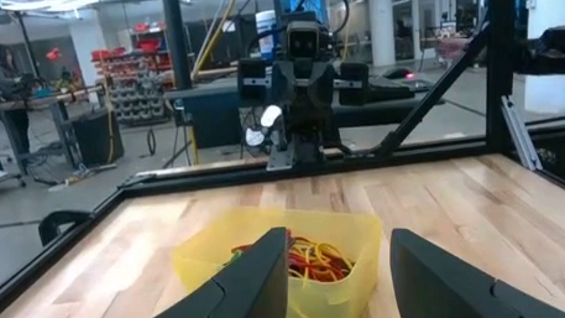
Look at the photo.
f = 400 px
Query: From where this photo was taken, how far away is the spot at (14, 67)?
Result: It's roughly 3.49 m from the lens.
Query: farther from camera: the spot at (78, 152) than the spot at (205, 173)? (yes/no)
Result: Yes
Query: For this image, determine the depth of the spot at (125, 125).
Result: 3.72 m, roughly.
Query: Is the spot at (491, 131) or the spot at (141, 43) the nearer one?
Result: The closer one is the spot at (491, 131).
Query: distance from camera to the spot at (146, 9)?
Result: Looks like 3.70 m.
